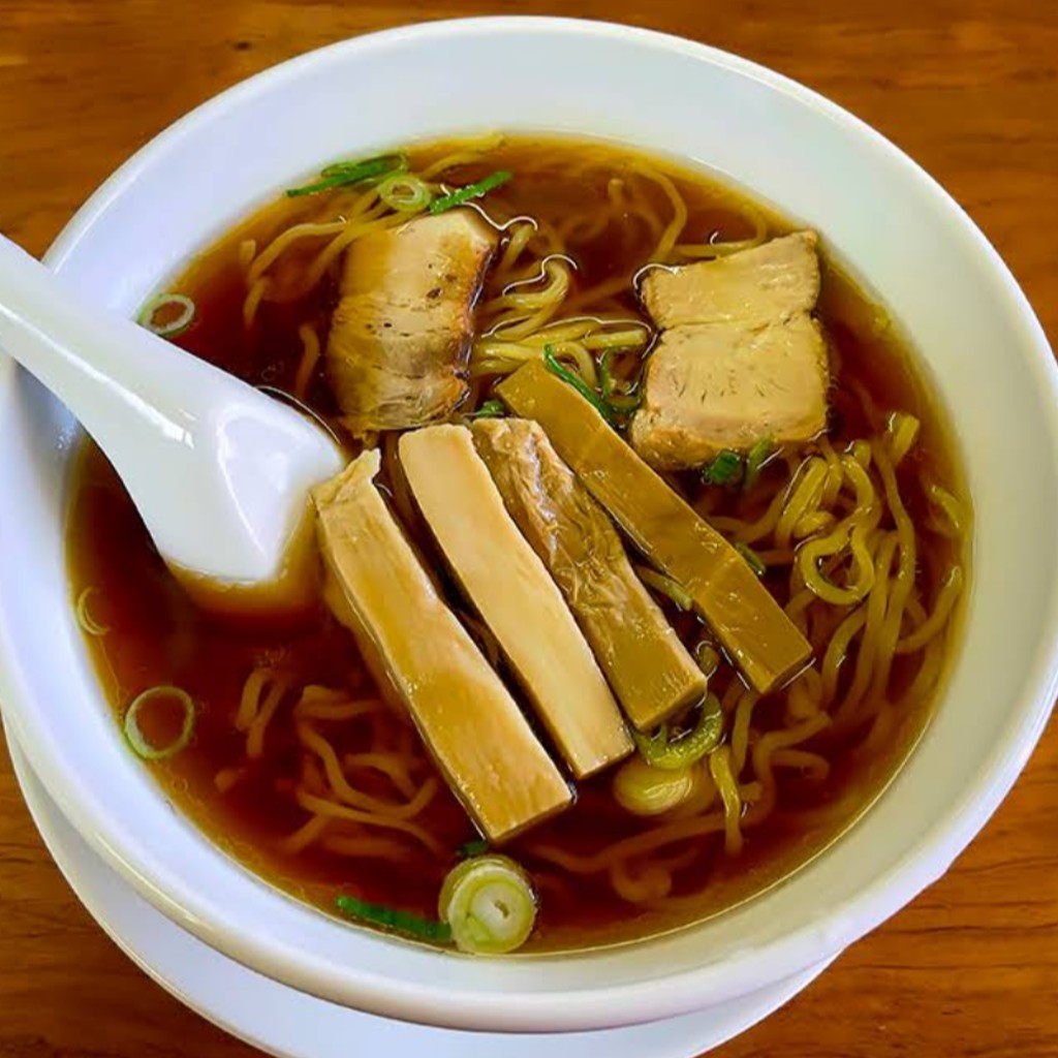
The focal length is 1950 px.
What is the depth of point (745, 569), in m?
0.349
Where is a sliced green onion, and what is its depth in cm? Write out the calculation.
Position in the image: (352, 174)
Endpoints: (287, 191), (406, 159)
Apparent size = sqrt((406 - 287)^2 + (191 - 159)^2) = 123 px
True size: about 2.5 cm
Depth = focal length * true size / apparent size = 1950 * 2.5 / 123 = 39.6 cm
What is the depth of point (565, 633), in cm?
34.0
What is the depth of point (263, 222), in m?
0.397
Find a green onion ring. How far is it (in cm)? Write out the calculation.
Position in the image: (138, 735)
Endpoints: (138, 755), (180, 688)
Apparent size = sqrt((180 - 138)^2 + (755 - 688)^2) = 79 px
True size: about 1.4 cm
Depth = focal length * true size / apparent size = 1950 * 1.4 / 79 = 34.6 cm
